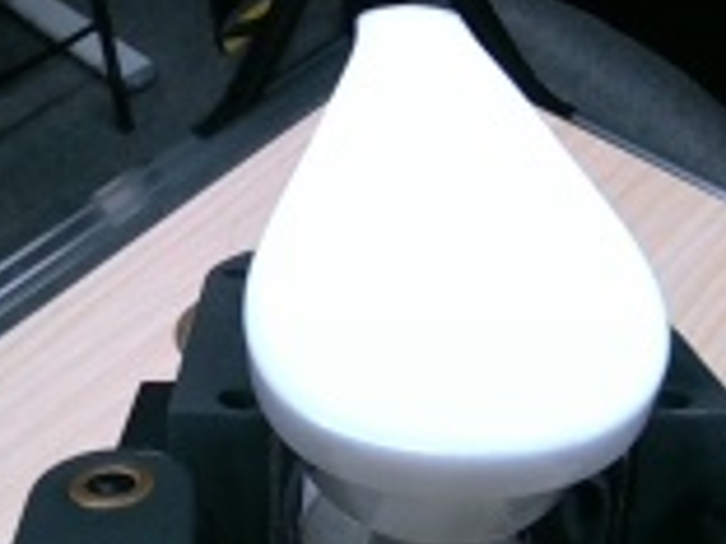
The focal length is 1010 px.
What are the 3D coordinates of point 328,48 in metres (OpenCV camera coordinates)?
(-0.062, -0.390, 1.766)

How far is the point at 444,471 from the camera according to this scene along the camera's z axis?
0.072 m

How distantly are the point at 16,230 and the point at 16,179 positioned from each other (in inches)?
4.31

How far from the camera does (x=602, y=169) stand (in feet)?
1.942

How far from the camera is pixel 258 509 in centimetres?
8.1

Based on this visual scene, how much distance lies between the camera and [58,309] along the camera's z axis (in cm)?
53.1

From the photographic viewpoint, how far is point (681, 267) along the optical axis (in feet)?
1.773

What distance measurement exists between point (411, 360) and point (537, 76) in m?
1.465

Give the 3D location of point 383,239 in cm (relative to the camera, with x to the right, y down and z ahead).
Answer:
(0.2, -0.3, 8.5)

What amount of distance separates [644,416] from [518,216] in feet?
0.067

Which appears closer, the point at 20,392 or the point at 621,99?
the point at 20,392

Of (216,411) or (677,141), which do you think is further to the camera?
(677,141)

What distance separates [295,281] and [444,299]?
1.2 centimetres

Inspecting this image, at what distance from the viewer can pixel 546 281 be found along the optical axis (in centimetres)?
8.1

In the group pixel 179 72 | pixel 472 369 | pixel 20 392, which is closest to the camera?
pixel 472 369

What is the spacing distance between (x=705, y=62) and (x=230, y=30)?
76.8 cm

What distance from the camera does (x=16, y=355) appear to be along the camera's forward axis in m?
0.512

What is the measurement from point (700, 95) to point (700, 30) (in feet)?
0.479

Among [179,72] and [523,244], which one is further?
[179,72]

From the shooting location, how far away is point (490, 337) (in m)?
0.077

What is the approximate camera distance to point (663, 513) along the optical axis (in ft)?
0.272

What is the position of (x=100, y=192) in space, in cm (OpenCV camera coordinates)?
(-39.7, -11.9, 151.0)

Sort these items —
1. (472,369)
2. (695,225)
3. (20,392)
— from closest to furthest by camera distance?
(472,369), (20,392), (695,225)
